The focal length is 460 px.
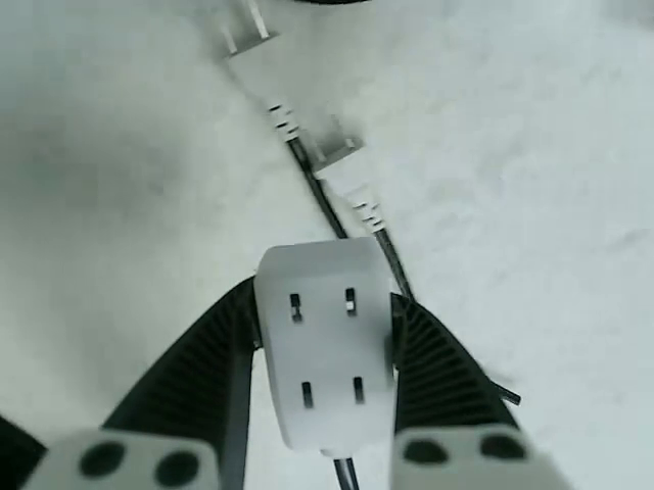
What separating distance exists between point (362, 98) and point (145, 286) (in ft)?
0.432

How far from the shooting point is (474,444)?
0.076 metres

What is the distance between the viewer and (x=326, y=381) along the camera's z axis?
122 mm

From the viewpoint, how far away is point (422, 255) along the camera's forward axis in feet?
0.706

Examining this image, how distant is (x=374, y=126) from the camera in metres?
0.190

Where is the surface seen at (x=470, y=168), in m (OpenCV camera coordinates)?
(0.057, -0.033, 0.199)

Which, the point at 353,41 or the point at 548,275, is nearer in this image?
the point at 353,41

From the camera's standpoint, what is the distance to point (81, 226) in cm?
20.5

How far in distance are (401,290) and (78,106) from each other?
15.9cm

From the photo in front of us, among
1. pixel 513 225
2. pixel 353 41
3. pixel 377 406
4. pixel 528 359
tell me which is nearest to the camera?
pixel 377 406

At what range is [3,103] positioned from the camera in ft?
0.600

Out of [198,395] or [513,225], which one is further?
[513,225]

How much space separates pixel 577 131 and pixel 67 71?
207mm

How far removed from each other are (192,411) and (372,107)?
0.140 metres

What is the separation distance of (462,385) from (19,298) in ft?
0.707

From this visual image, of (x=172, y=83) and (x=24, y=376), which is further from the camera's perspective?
(x=24, y=376)

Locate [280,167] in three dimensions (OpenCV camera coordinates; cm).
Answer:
(-2.4, -3.3, 19.7)

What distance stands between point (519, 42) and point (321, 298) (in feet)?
0.440

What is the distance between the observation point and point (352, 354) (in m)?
0.120

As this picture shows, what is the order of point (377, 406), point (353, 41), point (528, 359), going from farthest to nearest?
point (528, 359) → point (353, 41) → point (377, 406)

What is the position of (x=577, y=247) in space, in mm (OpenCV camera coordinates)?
(112, 1, 215)

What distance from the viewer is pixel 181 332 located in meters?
0.229

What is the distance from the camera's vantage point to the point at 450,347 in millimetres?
106
